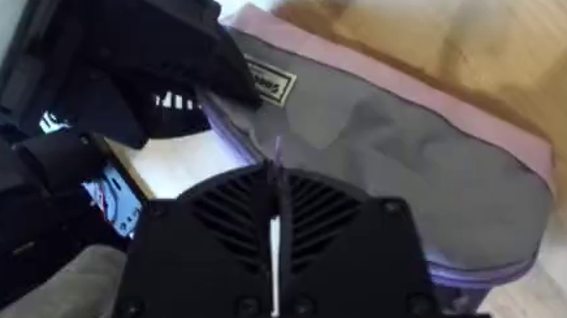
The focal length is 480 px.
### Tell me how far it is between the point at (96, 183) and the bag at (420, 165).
0.383 metres

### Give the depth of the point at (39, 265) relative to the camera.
1.261 metres

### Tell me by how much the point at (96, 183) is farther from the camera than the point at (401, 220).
0.372 metres

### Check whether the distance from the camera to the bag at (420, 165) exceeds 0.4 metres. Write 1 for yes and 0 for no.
0

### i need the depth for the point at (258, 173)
0.169 metres

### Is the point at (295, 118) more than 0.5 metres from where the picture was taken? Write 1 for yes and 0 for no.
0

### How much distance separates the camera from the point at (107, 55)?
0.217 metres

